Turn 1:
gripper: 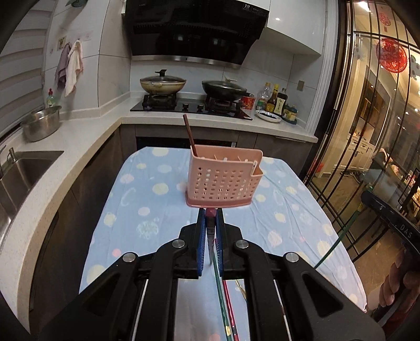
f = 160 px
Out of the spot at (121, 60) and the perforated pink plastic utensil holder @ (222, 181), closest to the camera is the perforated pink plastic utensil holder @ (222, 181).
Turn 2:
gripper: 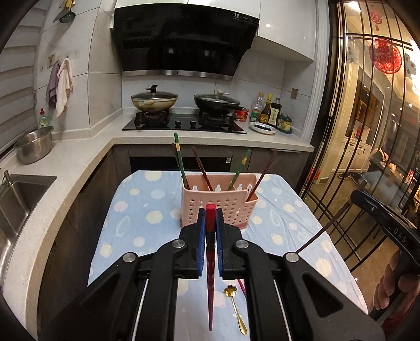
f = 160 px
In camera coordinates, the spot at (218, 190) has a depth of 403 millimetres.
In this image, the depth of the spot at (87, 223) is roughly 459 millimetres.
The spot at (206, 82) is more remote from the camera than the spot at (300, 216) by 714 millimetres.
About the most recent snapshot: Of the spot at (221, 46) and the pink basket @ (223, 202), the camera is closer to the pink basket @ (223, 202).
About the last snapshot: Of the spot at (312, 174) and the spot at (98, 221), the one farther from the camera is the spot at (312, 174).
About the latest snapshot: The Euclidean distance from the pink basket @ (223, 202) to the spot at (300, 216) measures 330 millimetres.
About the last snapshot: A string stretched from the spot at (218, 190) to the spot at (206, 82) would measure 1113 millimetres.
